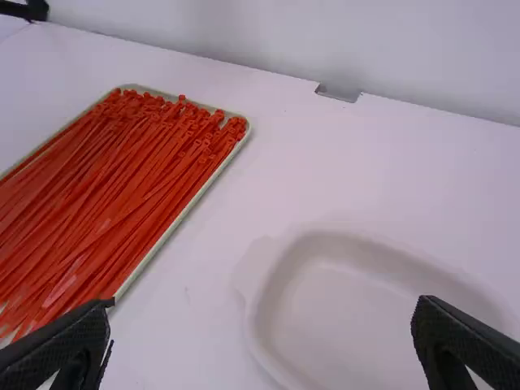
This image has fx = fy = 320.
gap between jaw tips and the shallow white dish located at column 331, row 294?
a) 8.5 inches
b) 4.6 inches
a
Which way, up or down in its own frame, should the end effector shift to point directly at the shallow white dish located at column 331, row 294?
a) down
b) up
a
